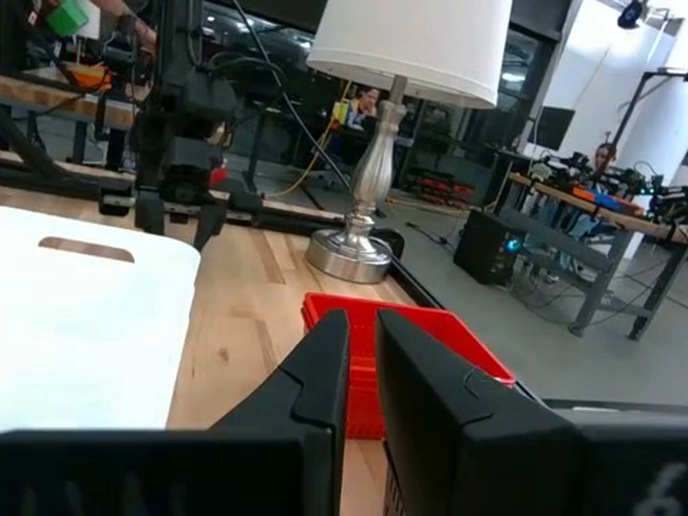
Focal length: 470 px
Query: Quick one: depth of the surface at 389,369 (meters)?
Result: 0.098
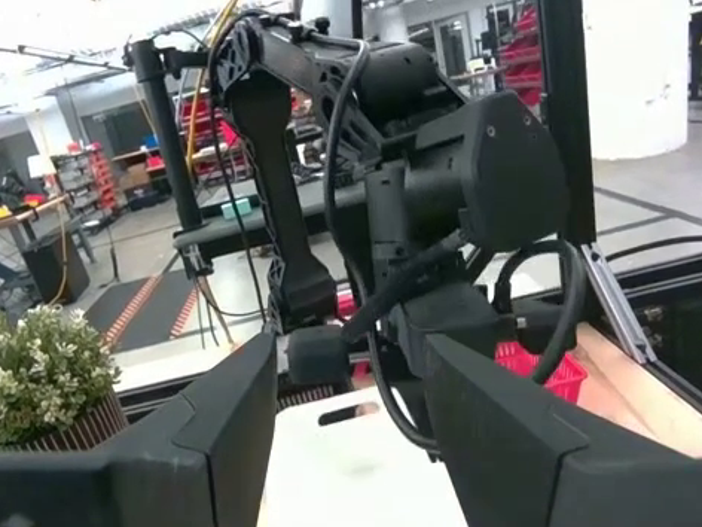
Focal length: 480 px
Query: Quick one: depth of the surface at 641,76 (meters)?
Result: 3.467
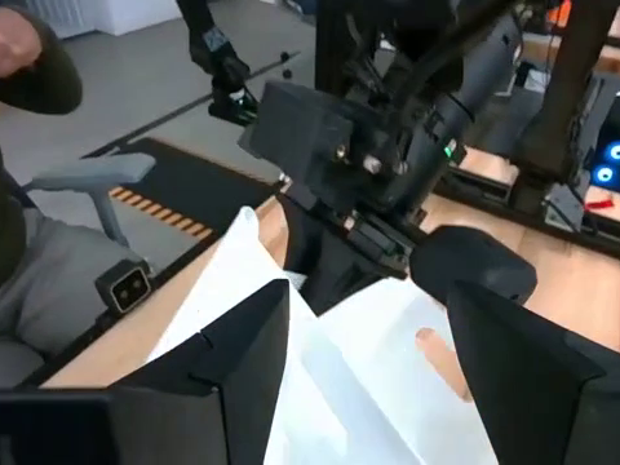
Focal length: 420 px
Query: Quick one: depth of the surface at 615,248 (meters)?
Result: 0.593
